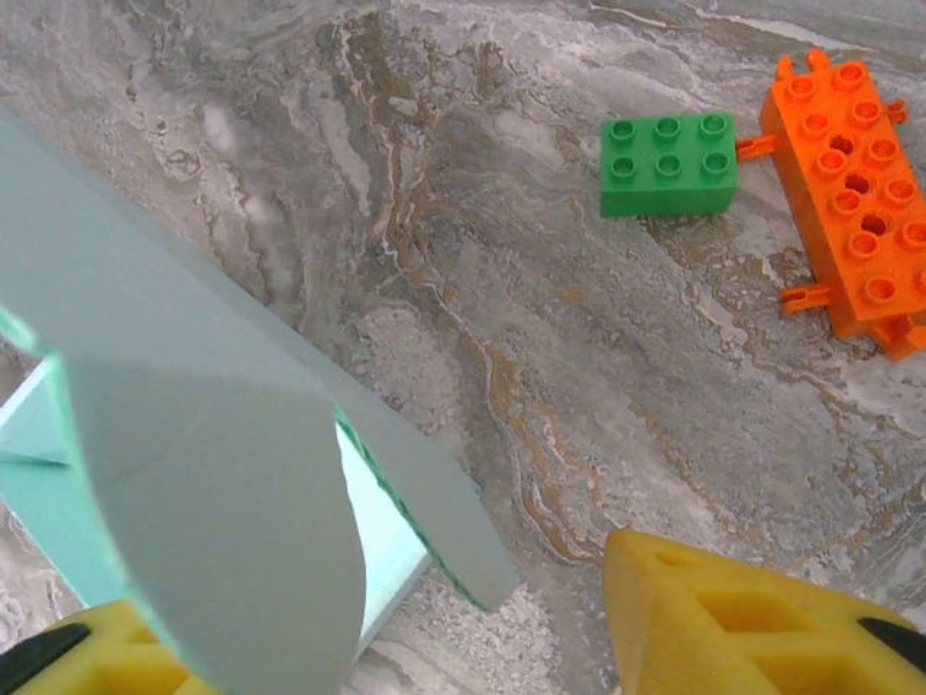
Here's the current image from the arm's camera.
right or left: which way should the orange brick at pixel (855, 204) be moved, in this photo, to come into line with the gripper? left
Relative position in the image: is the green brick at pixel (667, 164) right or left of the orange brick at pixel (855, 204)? left
